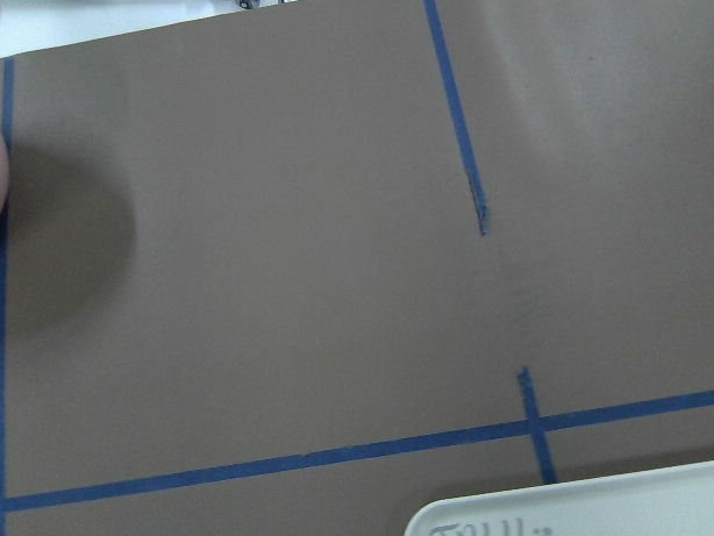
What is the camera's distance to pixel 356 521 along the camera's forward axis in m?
0.374

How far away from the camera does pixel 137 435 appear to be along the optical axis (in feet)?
1.327

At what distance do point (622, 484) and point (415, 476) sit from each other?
0.137 m

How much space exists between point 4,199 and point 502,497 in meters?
0.441

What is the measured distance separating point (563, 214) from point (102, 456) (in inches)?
15.55

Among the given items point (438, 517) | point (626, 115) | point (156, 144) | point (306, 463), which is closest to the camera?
point (438, 517)

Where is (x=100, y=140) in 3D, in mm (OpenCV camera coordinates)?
(-227, -113, 478)

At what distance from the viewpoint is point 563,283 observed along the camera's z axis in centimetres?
40.6

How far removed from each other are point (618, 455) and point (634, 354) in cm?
7.2

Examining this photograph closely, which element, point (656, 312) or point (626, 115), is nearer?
point (656, 312)

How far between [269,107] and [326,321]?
19.7 cm

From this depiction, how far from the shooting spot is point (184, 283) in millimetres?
434

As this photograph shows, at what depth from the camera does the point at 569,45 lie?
18.12 inches

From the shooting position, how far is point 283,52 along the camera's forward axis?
19.10 inches

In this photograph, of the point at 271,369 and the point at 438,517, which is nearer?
the point at 438,517

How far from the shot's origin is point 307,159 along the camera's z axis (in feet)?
1.489

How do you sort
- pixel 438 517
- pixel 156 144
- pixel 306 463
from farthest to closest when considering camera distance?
pixel 156 144
pixel 306 463
pixel 438 517

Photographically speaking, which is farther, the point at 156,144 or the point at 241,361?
the point at 156,144

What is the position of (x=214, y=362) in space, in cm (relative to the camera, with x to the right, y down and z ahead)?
(-10.9, 7.2, 41.4)

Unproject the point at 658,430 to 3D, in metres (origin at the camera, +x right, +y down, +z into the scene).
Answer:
(0.208, 0.112, 0.372)

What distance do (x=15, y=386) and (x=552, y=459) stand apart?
409 mm

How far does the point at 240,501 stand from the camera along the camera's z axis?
38.5 centimetres

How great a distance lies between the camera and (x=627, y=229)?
0.413 meters
